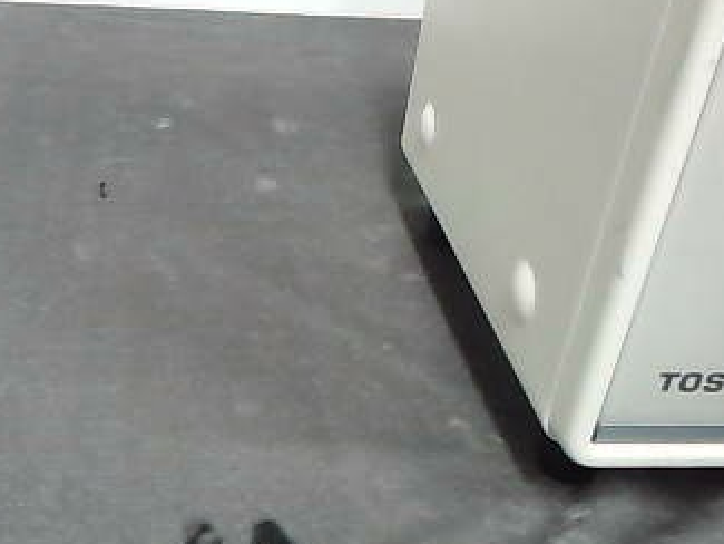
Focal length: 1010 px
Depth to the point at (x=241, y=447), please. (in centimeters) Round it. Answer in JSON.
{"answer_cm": 31}
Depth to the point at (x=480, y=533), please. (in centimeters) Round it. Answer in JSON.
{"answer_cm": 29}
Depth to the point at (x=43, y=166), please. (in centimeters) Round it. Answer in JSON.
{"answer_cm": 46}
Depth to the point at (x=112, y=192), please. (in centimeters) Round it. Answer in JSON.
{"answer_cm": 45}
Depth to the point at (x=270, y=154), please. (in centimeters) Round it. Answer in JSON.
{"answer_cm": 50}
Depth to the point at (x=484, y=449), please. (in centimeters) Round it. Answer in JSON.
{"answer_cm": 33}
